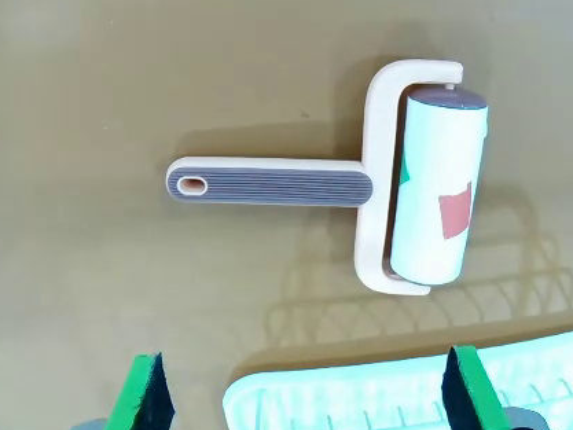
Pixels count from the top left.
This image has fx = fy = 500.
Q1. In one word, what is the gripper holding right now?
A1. Nothing

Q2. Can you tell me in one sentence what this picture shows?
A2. A roller with a grey ribbed handle lies on a brown surface near a pale, slotted rack or basket, with green-tipped gripper fingers at the bottom edge.

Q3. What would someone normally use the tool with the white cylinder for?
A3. Picking up lint and hair

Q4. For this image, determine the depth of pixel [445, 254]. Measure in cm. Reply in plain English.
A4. In this image, the depth of pixel [445, 254] is roughly 26.9 cm.

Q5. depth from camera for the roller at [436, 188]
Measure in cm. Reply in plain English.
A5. In this image, the depth of the roller at [436, 188] is roughly 25.0 cm.

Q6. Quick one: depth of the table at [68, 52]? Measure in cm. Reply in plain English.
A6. The table at [68, 52] sits 25.1 cm from the camera.

